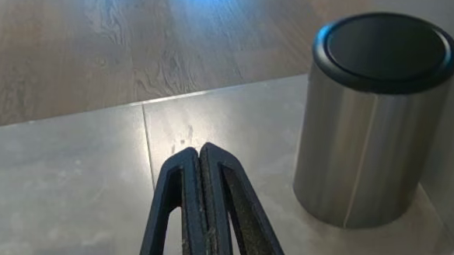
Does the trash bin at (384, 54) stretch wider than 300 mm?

No.

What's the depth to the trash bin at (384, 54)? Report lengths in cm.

The trash bin at (384, 54) sits about 71.7 cm away.

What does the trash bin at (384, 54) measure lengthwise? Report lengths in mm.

About 354 mm.

